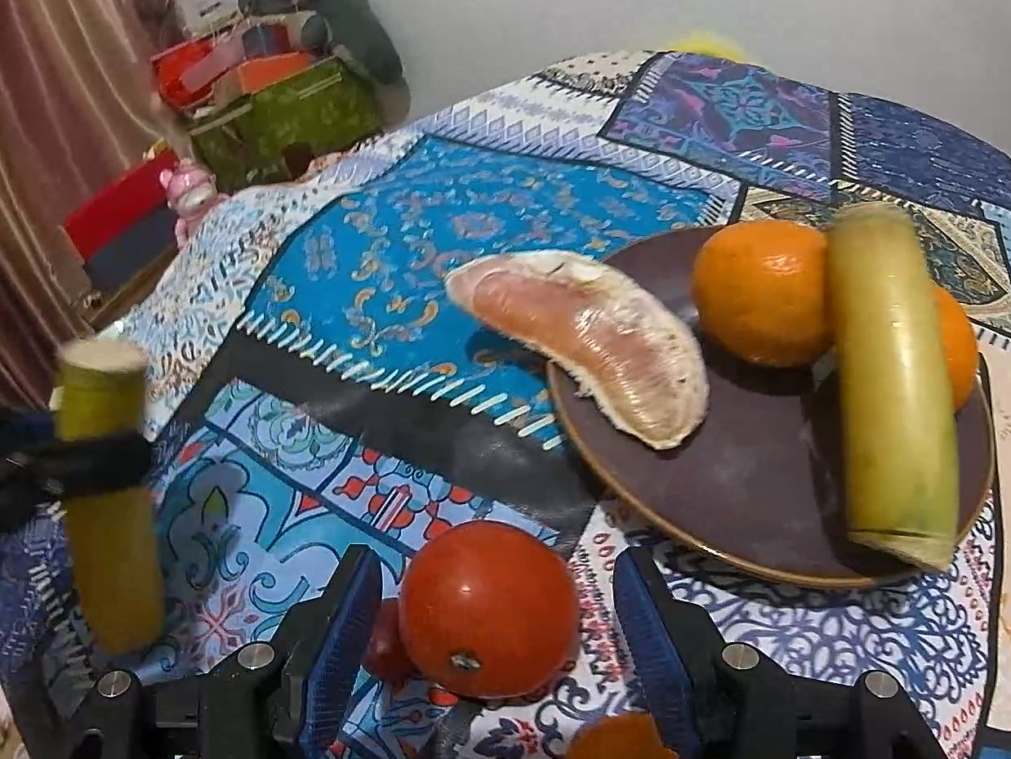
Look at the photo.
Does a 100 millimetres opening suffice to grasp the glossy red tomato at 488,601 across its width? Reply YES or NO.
YES
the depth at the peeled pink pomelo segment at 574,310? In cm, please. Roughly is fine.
18 centimetres
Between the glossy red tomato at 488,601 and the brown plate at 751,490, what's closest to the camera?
the glossy red tomato
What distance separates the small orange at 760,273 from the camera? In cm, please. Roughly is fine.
16 centimetres
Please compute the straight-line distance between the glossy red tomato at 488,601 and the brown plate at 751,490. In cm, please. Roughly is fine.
10 centimetres
